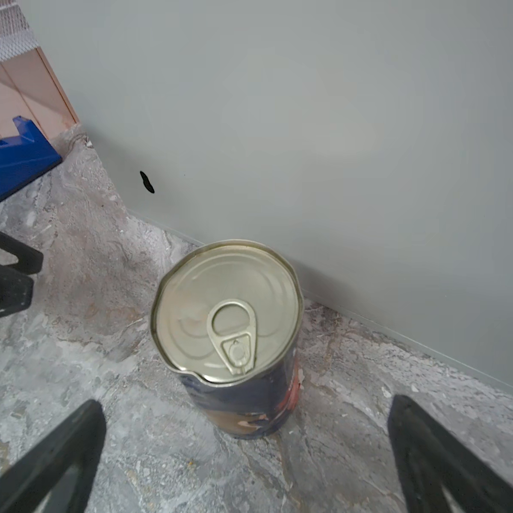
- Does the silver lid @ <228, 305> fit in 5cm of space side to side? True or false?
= False.
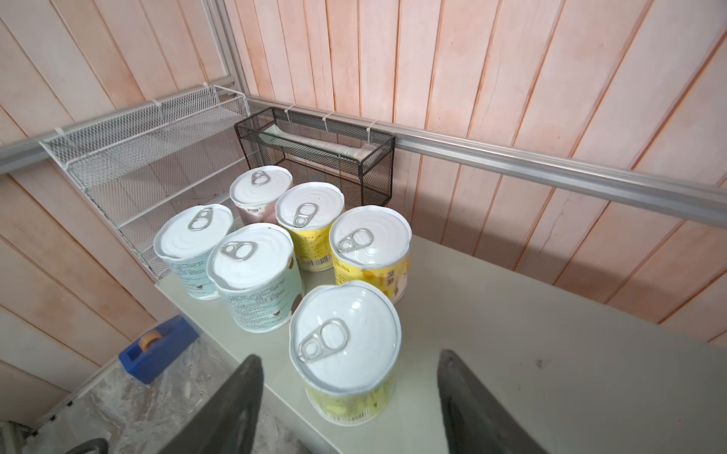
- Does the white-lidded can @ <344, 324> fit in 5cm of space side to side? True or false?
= False.
